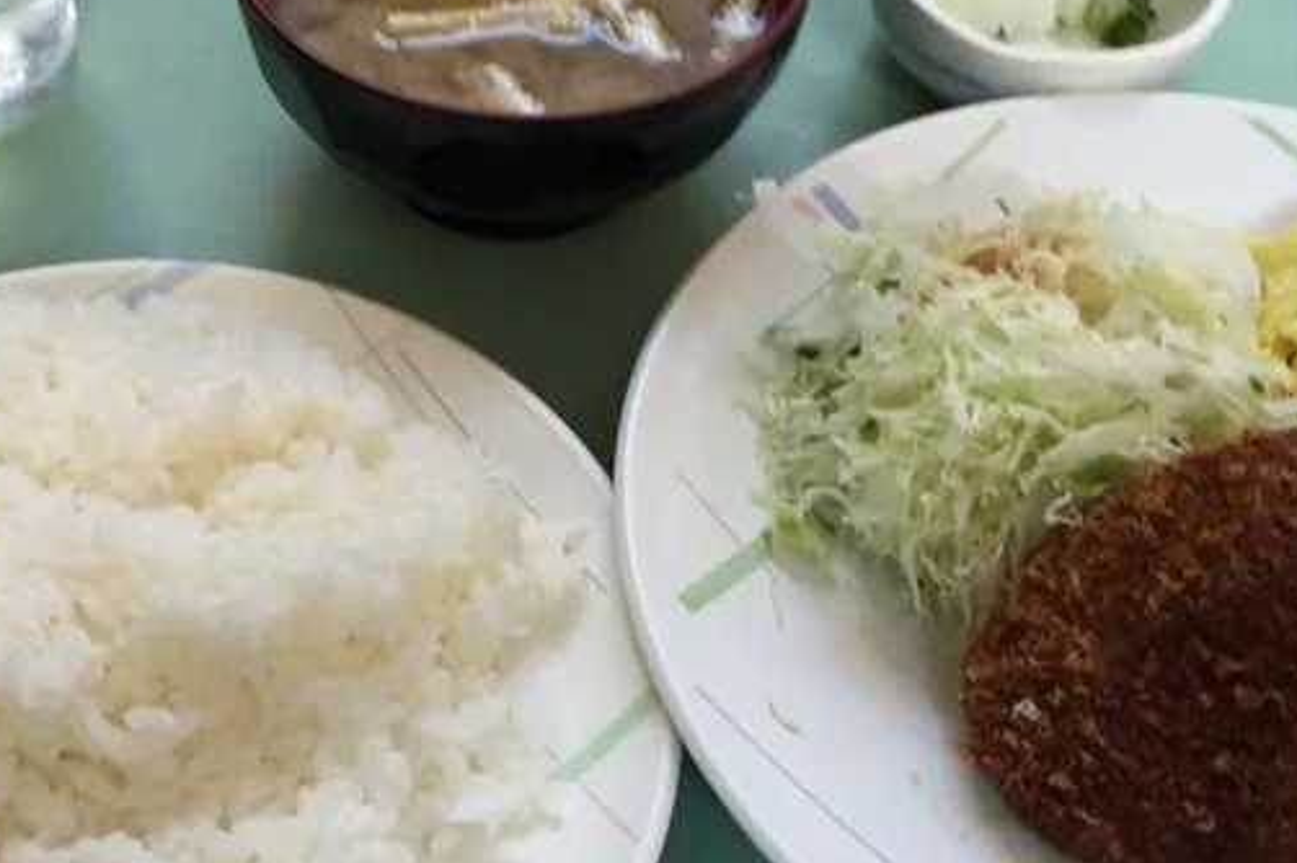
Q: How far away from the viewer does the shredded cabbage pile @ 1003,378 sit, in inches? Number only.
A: 19.4
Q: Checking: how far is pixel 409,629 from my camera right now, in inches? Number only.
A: 17.5
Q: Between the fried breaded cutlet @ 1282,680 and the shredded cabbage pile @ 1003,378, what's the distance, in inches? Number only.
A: 3.4
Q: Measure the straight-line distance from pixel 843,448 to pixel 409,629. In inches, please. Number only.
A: 3.7
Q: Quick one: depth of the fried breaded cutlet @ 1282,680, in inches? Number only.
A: 16.9
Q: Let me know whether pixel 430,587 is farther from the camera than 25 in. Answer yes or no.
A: no
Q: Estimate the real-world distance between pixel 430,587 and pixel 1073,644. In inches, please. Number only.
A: 4.3
